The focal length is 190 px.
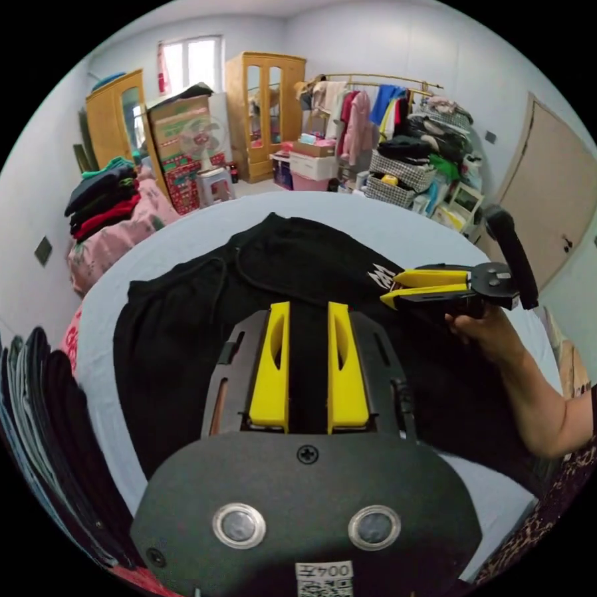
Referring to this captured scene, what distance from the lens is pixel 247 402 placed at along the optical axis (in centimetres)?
6.4

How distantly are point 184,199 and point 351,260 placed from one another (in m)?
2.206

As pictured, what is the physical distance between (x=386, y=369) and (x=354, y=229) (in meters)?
0.330

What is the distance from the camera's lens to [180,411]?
15.7 centimetres

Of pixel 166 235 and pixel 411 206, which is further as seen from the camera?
pixel 411 206

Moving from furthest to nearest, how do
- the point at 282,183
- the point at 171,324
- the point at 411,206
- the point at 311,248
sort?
the point at 282,183 > the point at 411,206 > the point at 311,248 > the point at 171,324

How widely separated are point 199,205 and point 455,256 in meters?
2.223

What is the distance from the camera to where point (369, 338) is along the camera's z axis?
9.1 centimetres

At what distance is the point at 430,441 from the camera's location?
0.448 feet

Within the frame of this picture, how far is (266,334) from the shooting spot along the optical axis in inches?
3.76

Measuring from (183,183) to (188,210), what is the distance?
0.323 m

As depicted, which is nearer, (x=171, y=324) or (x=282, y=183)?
(x=171, y=324)

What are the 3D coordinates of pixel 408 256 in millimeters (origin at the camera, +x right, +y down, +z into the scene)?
(205, -80, 310)

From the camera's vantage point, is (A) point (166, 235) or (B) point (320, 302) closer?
(B) point (320, 302)

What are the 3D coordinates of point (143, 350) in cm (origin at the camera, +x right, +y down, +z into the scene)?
(-19.9, 6.3, 18.5)

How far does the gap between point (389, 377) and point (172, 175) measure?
2.327 meters

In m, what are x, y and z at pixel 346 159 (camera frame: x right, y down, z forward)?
(0.445, -1.339, 1.486)

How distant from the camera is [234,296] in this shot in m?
0.237

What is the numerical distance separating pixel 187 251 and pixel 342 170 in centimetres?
200.1

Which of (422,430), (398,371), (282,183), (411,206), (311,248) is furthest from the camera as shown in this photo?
(282,183)

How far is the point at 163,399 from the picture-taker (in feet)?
0.529

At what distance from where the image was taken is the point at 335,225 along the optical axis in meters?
0.354

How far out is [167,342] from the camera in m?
0.195
